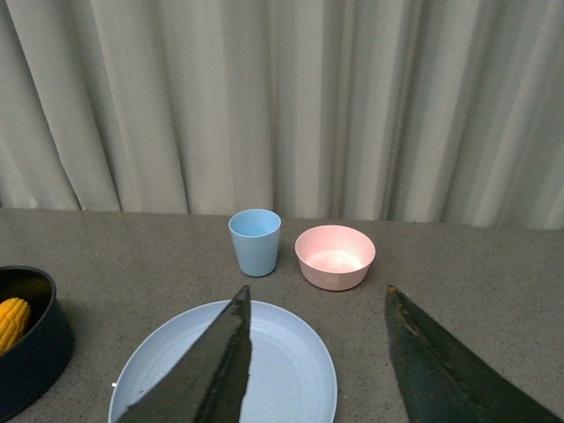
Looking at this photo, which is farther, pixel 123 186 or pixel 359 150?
pixel 123 186

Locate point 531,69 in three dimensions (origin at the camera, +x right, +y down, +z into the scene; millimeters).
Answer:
(382, -225, 532)

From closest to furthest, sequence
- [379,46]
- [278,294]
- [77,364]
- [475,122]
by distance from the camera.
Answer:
[77,364]
[278,294]
[379,46]
[475,122]

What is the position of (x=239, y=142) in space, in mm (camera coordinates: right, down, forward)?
(-76, -129, 618)

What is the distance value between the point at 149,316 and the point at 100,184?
13.57 inches

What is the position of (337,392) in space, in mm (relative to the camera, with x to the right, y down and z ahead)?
(59, 189, 372)

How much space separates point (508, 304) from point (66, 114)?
0.761m

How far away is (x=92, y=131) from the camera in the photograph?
2.104 feet

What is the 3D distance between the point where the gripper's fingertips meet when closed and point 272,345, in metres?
0.346

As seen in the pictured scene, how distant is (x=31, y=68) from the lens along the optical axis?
0.570 m

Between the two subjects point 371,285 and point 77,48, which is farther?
point 77,48

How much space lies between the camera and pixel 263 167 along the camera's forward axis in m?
0.655

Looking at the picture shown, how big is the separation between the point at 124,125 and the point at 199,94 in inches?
5.68

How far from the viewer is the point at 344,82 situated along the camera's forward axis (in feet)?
1.948

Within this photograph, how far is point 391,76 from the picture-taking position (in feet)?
1.827

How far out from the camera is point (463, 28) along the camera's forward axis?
520 millimetres

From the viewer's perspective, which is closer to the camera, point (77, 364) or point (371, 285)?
point (77, 364)

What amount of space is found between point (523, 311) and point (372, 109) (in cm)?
37.9

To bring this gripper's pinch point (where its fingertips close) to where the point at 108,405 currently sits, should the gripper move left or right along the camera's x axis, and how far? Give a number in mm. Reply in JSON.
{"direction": "left", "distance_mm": 191}

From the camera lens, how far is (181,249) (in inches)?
23.94

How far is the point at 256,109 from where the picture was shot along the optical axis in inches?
23.54

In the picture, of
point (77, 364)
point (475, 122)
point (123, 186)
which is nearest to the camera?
point (77, 364)

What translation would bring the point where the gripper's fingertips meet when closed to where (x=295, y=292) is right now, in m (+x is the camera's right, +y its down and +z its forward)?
(0.011, 0.089, 0.411)

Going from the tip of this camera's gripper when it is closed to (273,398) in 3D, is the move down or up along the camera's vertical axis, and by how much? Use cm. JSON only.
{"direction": "down", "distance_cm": 16.8}

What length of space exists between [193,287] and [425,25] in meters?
0.542

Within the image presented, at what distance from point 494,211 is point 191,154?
0.580m

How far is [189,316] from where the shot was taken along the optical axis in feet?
1.429
